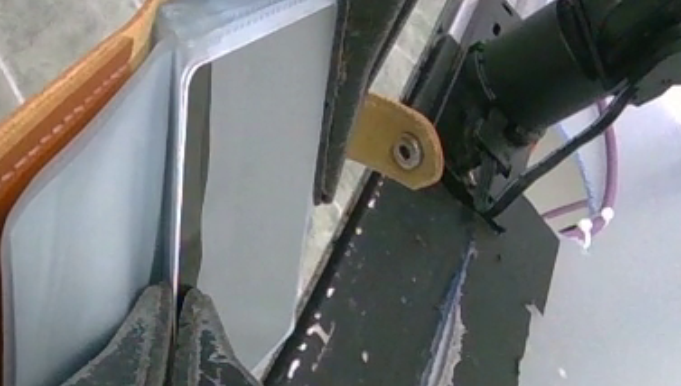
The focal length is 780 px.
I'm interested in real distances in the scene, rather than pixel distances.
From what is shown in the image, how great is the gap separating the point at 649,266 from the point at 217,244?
0.476 meters

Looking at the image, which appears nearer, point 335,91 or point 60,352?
point 60,352

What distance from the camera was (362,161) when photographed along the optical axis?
0.213 meters

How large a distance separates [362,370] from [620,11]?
8.76 inches

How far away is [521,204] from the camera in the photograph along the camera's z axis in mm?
467

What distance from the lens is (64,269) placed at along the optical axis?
100 mm

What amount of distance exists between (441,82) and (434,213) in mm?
94

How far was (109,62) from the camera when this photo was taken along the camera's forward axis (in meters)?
0.109

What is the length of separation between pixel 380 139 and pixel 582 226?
326 millimetres

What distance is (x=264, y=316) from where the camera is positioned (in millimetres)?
190

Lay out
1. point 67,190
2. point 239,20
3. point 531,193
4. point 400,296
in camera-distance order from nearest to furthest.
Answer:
point 67,190
point 239,20
point 400,296
point 531,193

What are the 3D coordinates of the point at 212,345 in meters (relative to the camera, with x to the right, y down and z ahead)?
(-0.018, 0.022, 0.108)

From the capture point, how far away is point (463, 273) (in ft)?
1.302

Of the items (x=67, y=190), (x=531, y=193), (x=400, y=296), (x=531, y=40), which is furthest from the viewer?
(x=531, y=193)

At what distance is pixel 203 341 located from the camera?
0.362 ft

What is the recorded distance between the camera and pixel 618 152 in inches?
24.32

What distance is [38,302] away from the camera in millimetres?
95

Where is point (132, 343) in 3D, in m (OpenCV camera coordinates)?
(-0.030, 0.021, 0.107)

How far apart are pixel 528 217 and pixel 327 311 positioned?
18.7 cm

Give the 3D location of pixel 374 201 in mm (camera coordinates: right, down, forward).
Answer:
(15, 4, 375)

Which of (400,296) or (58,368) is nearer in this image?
(58,368)

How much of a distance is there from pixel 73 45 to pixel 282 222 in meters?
0.145

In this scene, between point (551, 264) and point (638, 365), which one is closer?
point (551, 264)
